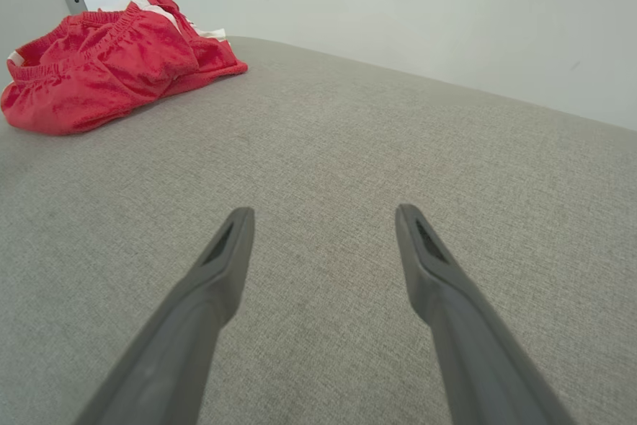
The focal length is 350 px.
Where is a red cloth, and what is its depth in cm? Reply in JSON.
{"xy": [115, 60], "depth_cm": 33.1}
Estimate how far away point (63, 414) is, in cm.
16.1
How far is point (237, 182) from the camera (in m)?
0.262
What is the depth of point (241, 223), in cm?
10.1
